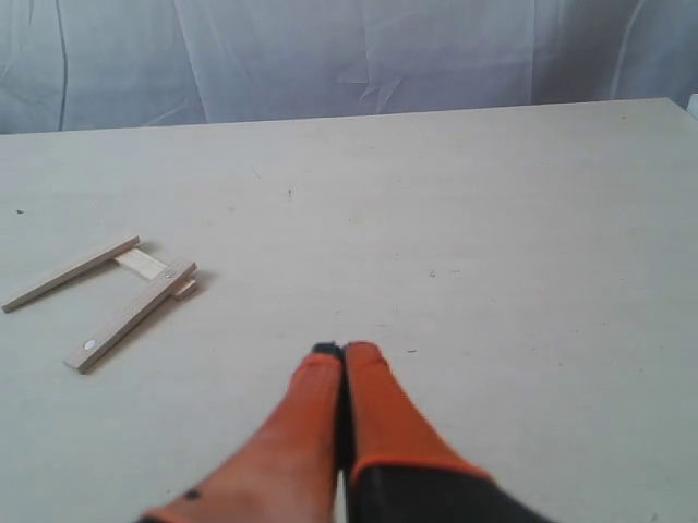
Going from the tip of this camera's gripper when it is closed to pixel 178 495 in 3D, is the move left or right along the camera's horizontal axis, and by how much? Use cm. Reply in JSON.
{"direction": "left", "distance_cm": 8.7}

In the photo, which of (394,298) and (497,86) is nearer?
(394,298)

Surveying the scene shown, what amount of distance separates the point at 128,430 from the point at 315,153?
1.191 feet

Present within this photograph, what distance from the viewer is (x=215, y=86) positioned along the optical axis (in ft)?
2.553

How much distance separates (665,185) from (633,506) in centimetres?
32.9

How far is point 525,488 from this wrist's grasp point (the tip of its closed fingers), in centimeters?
19.8

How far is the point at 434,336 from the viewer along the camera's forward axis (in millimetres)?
359

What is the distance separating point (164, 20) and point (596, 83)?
0.586 metres

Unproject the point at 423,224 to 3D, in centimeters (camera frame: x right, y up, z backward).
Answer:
(6.6, 1.3, -46.7)

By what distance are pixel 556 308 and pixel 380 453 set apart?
1.079ft

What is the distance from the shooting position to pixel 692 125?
1.929 feet

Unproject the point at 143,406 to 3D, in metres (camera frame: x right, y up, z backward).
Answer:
(-0.124, -0.101, -0.329)

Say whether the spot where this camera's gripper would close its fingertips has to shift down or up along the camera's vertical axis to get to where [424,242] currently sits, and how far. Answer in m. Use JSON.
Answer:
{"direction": "up", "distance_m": 0.030}

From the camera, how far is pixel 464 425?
30.2 centimetres

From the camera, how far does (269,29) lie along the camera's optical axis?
2.373 feet

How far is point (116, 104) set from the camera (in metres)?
0.811

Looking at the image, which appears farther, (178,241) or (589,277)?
(178,241)

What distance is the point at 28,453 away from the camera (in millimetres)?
307

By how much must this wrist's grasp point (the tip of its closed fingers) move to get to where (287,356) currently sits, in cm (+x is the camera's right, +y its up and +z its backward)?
(-3.9, -4.5, -23.2)

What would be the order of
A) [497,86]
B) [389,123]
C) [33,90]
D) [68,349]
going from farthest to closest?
[33,90] > [497,86] > [389,123] > [68,349]

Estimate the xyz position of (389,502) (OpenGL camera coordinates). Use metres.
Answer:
(0.005, -0.030, -0.062)

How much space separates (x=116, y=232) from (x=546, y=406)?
386mm

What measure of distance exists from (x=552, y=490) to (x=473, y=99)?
58.4 centimetres

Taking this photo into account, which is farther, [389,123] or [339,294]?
[389,123]

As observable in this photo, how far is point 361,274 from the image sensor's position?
0.418m

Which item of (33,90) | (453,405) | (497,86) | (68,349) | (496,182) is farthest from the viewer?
(33,90)

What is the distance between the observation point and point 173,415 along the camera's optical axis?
321 millimetres
